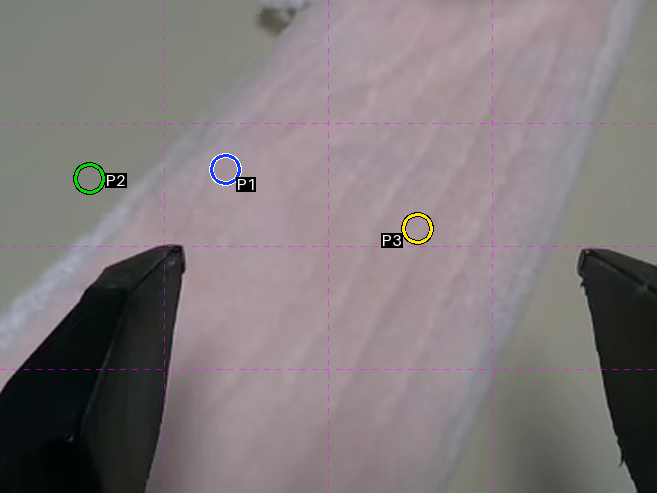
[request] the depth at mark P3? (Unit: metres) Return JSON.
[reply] {"result_m": 0.201}
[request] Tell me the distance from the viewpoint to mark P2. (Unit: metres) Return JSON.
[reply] {"result_m": 0.242}
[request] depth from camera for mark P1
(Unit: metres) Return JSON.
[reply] {"result_m": 0.224}
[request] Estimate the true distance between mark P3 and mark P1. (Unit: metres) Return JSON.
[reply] {"result_m": 0.066}
